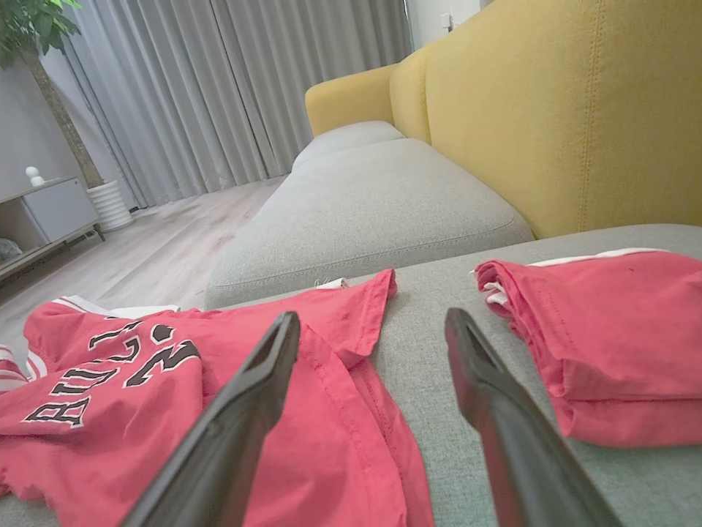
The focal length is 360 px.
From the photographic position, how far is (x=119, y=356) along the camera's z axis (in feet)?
0.979

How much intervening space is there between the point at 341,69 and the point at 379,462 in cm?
358.9

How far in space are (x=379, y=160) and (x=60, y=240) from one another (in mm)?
2376

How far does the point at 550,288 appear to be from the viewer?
203 mm

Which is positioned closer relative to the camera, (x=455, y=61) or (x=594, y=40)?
(x=594, y=40)

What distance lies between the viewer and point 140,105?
11.146 ft

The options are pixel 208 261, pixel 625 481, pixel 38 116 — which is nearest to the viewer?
pixel 625 481

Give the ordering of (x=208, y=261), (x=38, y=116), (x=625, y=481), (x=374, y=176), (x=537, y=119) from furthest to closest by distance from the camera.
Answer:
(x=38, y=116)
(x=208, y=261)
(x=374, y=176)
(x=537, y=119)
(x=625, y=481)

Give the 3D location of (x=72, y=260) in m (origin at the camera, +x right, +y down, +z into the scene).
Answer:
(-1.869, -0.020, 2.477)

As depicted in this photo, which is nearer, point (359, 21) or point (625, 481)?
point (625, 481)

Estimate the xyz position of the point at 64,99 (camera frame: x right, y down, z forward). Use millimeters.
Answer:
(-2345, -1344, 3084)

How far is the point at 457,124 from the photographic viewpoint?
3.325ft

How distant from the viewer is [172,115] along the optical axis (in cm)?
343.5

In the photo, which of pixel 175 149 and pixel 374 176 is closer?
pixel 374 176

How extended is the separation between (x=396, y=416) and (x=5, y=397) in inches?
11.79

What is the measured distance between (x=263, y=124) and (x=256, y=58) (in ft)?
1.717

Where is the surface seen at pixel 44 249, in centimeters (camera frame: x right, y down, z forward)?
(-187.1, -8.6, 224.6)

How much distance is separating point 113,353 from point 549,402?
0.332m

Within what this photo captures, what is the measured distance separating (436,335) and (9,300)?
2608 millimetres

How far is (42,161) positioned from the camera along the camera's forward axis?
2.752 m

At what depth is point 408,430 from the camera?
0.186 meters

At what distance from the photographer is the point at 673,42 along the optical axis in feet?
1.287

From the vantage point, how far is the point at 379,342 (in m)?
0.266
